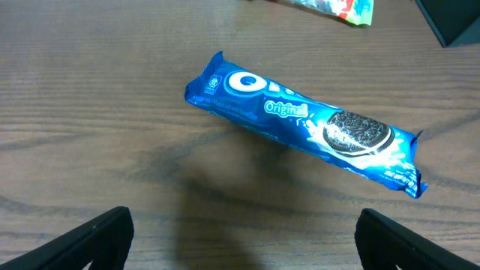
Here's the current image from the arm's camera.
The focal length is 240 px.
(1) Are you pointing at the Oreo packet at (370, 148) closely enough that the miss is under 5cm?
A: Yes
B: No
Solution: B
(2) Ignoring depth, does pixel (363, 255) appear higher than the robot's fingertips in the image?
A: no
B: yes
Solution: A
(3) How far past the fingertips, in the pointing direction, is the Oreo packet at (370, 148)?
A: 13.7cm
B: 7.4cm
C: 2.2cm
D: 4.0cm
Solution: B
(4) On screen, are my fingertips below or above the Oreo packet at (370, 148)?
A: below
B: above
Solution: A
